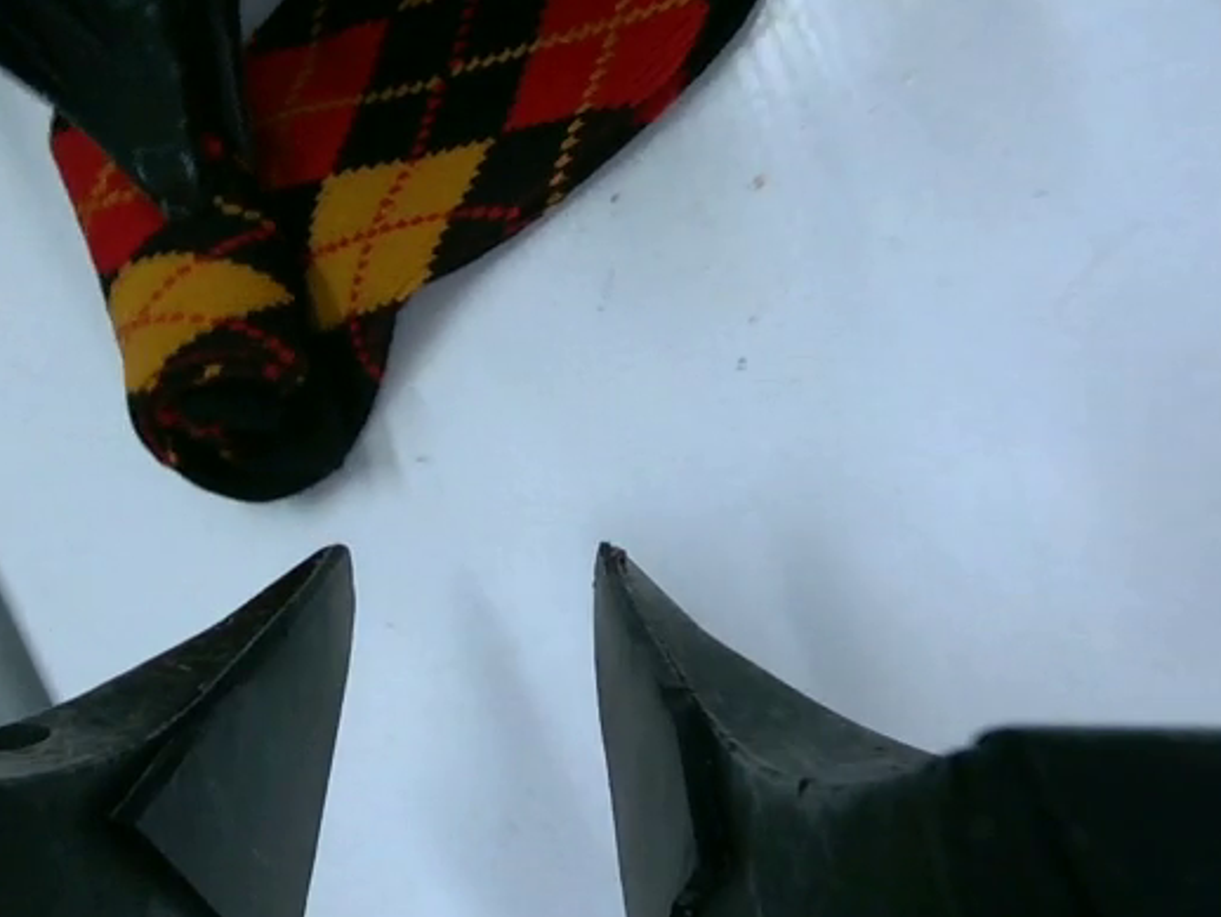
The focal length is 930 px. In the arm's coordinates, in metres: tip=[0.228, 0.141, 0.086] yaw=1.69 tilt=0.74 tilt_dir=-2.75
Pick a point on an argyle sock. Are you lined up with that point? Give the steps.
Argyle sock: at (474, 48)
Where the gripper would land if lowered straight down: (559, 481)
Gap right in the picture ~ -0.019 m
Gap up in the picture ~ 0.097 m
Picture right, in the arm's axes = (cos(yaw), sin(yaw)) = (cos(1.69), sin(1.69)) = (-0.119, 0.993)
Picture up, in the arm's axes = (-sin(yaw), cos(yaw)) = (-0.993, -0.119)
Move = gap right * picture right + gap up * picture up = -0.019 * (-0.119, 0.993) + 0.097 * (-0.993, -0.119) = (-0.094, -0.030) m
New position = tip + move = (0.228, 0.141) + (-0.094, -0.030) = (0.134, 0.111) m
Length of the move = sqrt((-0.094)**2 + (-0.030)**2) = 0.099 m
Lined up (within 0.02 m)? 0.099 >= 0.02, so no
